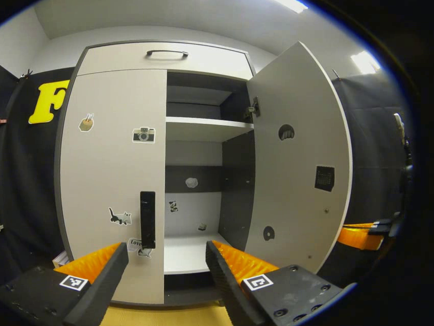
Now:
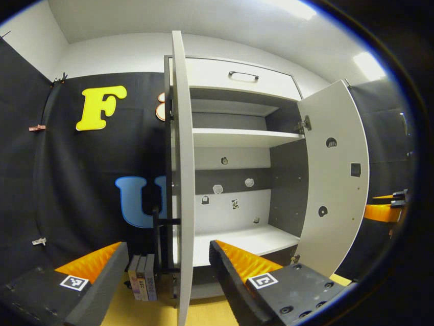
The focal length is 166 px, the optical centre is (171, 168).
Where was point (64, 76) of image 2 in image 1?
[29, 72]
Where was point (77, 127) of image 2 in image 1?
[29, 121]
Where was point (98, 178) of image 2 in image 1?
[43, 170]
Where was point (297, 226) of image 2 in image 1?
[242, 243]
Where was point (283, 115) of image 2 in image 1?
[237, 103]
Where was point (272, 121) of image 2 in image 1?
[226, 110]
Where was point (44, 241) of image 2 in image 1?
[1, 227]
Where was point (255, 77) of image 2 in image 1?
[183, 54]
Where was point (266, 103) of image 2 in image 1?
[211, 86]
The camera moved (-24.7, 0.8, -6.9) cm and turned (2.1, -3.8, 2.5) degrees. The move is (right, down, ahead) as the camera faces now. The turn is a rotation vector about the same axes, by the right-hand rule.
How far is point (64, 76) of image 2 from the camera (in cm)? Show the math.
Same point in image 1: (29, 72)
Lens distortion: too large to triangulate
Estimated depth ≈ 72.6 cm
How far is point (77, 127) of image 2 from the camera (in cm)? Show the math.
Same point in image 1: (29, 121)
Lens distortion: too large to triangulate
Estimated depth ≈ 74.9 cm
